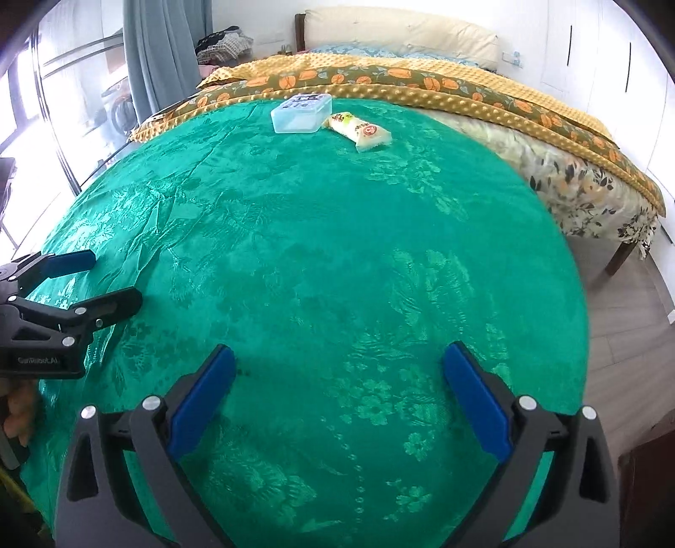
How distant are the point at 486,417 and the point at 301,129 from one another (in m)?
0.327

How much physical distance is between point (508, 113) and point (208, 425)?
0.670 m

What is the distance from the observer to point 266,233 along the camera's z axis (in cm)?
16.3

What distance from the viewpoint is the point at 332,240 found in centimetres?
15.7

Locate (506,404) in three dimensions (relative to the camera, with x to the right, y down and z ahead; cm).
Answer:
(5.5, 4.1, 6.4)

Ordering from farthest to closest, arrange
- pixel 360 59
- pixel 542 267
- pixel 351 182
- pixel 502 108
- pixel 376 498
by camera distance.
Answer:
pixel 360 59 → pixel 502 108 → pixel 351 182 → pixel 542 267 → pixel 376 498

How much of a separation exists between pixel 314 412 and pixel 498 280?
4.94 inches

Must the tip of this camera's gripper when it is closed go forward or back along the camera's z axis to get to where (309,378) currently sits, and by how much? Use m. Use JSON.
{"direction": "back", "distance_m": 0.024}

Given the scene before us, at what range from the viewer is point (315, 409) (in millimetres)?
97

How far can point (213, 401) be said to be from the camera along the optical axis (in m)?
0.086

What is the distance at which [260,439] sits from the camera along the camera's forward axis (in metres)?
0.088

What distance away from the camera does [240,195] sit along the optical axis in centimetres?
19.4

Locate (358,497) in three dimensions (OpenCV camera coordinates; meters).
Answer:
(0.008, 0.084, 0.073)

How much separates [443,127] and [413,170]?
0.173m

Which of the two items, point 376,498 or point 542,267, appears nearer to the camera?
point 376,498

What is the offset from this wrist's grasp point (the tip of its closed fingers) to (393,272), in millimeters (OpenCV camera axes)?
(30, -40, 11)

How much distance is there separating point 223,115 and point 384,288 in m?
0.452

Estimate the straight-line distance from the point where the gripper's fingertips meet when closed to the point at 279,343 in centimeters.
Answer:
3.1

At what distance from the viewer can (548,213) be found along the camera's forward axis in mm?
186

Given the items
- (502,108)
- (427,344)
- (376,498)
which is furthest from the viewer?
(502,108)

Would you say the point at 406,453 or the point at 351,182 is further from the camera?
the point at 351,182

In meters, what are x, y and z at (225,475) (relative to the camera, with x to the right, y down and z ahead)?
(-0.045, 0.081, 0.076)

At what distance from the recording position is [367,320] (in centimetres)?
12.2

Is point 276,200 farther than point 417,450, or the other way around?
point 276,200

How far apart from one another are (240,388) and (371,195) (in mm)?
154

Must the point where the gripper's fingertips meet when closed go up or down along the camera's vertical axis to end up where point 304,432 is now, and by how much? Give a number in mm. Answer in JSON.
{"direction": "down", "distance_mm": 25}

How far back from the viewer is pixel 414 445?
0.280 feet
